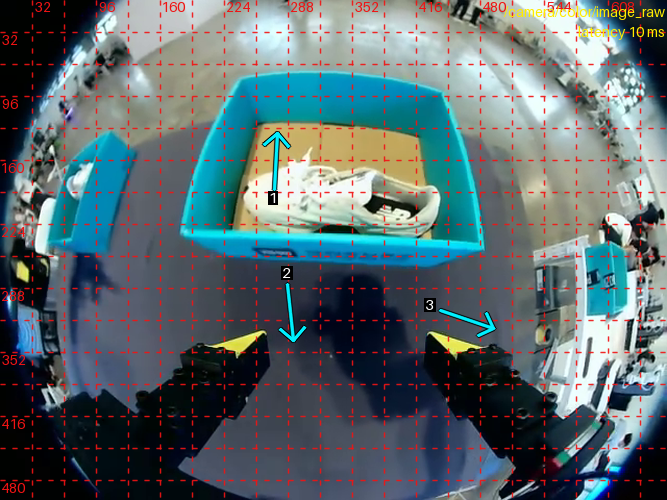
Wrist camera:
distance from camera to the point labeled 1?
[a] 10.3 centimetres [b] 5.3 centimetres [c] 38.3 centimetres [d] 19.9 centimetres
[c] 38.3 centimetres
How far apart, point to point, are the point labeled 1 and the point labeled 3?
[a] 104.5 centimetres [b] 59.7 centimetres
[b] 59.7 centimetres
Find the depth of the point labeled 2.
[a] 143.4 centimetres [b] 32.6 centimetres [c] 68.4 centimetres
[b] 32.6 centimetres
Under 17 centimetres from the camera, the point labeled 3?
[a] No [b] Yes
[a] No
